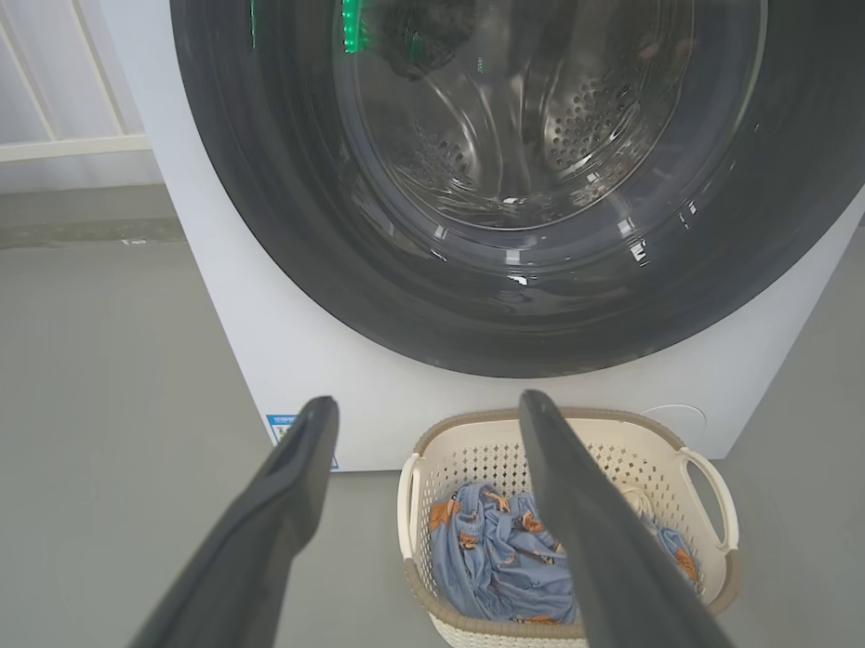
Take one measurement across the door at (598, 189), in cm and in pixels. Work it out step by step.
Real size ≈ 44.1 cm
Edge pixels: (225, 189), (858, 189)
Apparent size = 858 - 225 = 633 px
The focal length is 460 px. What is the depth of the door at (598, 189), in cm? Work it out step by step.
Distance = focal length · real size / apparent size = 460 · 44.1 / 633 = 32.0 cm
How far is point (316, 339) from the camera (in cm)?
44.2
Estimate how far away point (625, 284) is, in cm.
38.1
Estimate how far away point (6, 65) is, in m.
0.900
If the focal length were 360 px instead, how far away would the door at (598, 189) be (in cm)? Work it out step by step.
Distance = focal length · real size / apparent size = 360 · 44.1 / 633 = 25.1 cm
